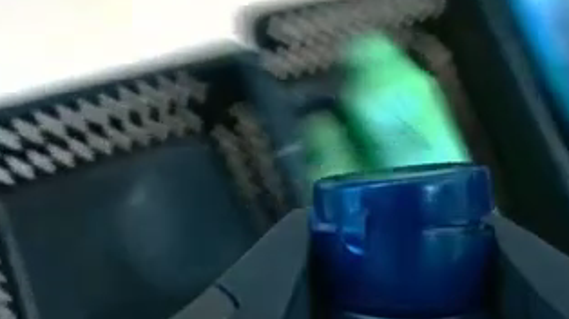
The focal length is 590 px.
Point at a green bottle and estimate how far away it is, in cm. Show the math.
Pixel: (405, 135)
Opposite edges: (348, 125), (437, 89)
Size in the image = sqrt((437 - 348)^2 + (125 - 89)^2) = 96 px
True size ≈ 4.1 cm
Depth = focal length * true size / size in the image = 590 * 4.1 / 96 = 25.2 cm
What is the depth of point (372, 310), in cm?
8.4
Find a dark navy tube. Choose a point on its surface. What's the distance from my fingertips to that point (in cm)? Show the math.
Where the fingertips would meet: at (394, 235), depth ≈ 11.0 cm
Dark navy tube: at (401, 231), depth ≈ 8.4 cm
Forward = object depth - fingertip depth = 8.4 - 11.0 = -2.6 cm
Right of the fingertips ≈ -0.1 cm
Down from the fingertips ≈ -0.5 cm
Straight-line distance = sqrt(forward^2 + right^2 + down^2) = sqrt((-2.6)^2 + (-0.1)^2 + (-0.5)^2) = 2.6 cm
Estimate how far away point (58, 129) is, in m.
0.220
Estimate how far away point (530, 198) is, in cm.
26.6
